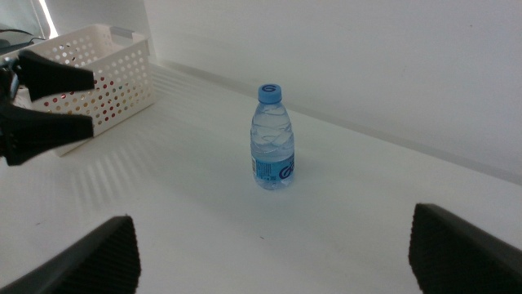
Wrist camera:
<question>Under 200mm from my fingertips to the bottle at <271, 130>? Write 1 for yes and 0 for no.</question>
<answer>0</answer>
